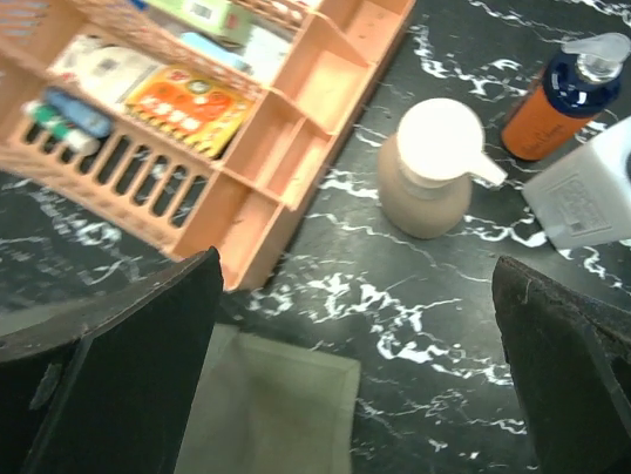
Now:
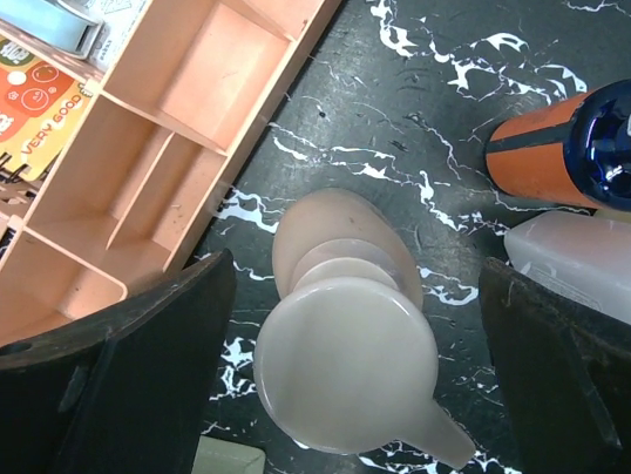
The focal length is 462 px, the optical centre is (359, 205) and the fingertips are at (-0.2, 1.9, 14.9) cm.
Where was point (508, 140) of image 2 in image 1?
[512, 113]
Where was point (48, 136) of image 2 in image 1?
[220, 131]
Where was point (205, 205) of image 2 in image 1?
[316, 177]
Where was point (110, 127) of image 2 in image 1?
[267, 115]
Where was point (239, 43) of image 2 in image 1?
[335, 73]
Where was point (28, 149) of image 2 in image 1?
[209, 138]
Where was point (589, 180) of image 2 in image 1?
[561, 102]
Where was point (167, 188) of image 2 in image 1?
[289, 167]
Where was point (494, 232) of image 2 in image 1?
[514, 188]
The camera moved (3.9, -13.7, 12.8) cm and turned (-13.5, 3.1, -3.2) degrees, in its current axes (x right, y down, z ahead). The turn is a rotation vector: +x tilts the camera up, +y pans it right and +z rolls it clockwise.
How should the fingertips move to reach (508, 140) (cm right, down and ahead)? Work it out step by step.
Same point in image 1: (512, 113)
Lens distortion: small
With the camera's turn undone = (512, 113) rotated by (13.5, -3.1, 3.2) degrees = (503, 4)
Parallax in y = 4 - 140 = -136 px
Pixels from centre = 4 - 205 = -201 px
Depth = (focal length * move down - pixels from centre * move ahead) / parallax = (462 * (-13.7) - (-201) * 12.8) / (-136) = (-6329.4 - (-2572.8)) / (-136) = -3756.6 / (-136) = 27.6 cm
Right of the camera = (x - centre x) * depth / focal length = (508 - 359) * 27.6 / 462 = 8.9 cm
Down from the camera = (y - centre y) * depth / focal length = (140 - 205) * 27.6 / 462 = -3.9 cm
From the fingertips = (right, down, depth) - fingertips = (8.9, -3.9, 27.6) - (-0.2, 1.9, 14.9) = (9.1, -5.8, 12.7) cm
Between the fingers? no
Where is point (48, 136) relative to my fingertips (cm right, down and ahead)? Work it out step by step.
Same point in image 1: (220, 131)
Lens distortion: small
With the camera's turn undone = (220, 131) rotated by (13.5, -3.1, 3.2) degrees = (189, 1)
Parallax in x = 189 - 48 = 141 px
Pixels from centre = 189 - 359 = -170 px
Depth = (focal length * move right - pixels from centre * move ahead) / parallax = (462 * 3.9 - (-170) * 12.8) / 141 = (1801.8 - (-2176)) / 141 = 3977.8 / 141 = 28.2 cm
Right of the camera: about -19.3 cm
Down from the camera: about -4.2 cm
From the fingertips = (right, down, depth) - fingertips = (-19.3, -4.2, 28.2) - (-0.2, 1.9, 14.9) = (-19.1, -6.1, 13.3) cm
Between the fingers? no
